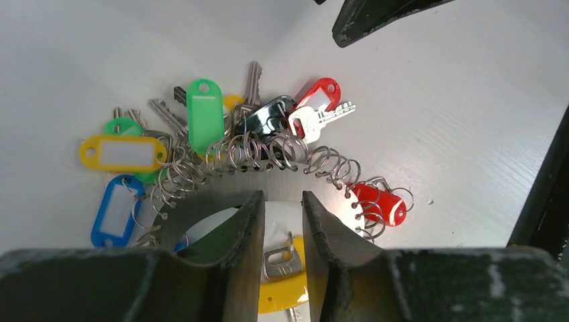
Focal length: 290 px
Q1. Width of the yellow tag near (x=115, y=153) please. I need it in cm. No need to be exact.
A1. About 2 cm, judging by the image.

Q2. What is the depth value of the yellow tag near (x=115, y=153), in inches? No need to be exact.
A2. Close to 7 in.

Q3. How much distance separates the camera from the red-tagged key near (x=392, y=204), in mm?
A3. Roughly 200 mm from the viewpoint.

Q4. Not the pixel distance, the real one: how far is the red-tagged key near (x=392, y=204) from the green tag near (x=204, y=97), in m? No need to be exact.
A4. Around 0.14 m, point to point.

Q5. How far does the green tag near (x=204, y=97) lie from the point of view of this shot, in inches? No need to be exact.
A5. Looks like 7 in.

